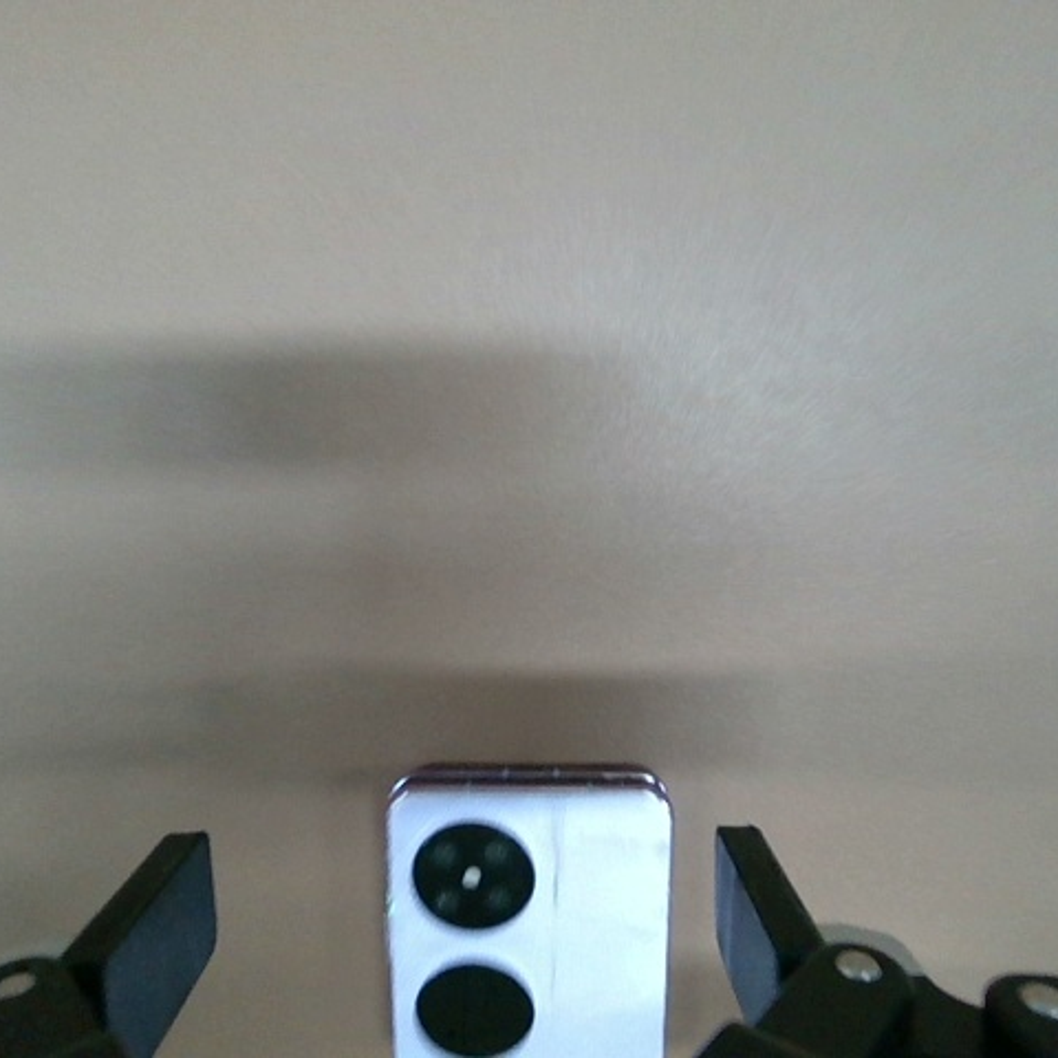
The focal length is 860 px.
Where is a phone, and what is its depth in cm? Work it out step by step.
Position in the image: (527, 869)
Edges: (389, 911), (668, 911)
Apparent size = 668 - 389 = 279 px
Real size ~ 7.4 cm
Distance from the camera = focal length * real size / apparent size = 860 * 7.4 / 279 = 22.8 cm
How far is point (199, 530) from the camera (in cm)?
22.2
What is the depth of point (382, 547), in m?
0.22
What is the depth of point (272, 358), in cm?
21.4
